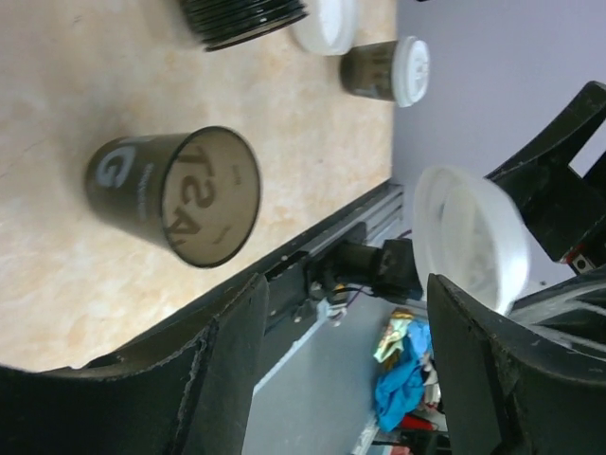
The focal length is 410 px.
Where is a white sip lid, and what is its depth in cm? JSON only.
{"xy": [413, 61], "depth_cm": 52.7}
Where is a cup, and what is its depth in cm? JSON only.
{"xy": [148, 203], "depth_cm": 22.5}
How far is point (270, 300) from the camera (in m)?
0.494
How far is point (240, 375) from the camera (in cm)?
11.2
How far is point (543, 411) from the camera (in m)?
0.061
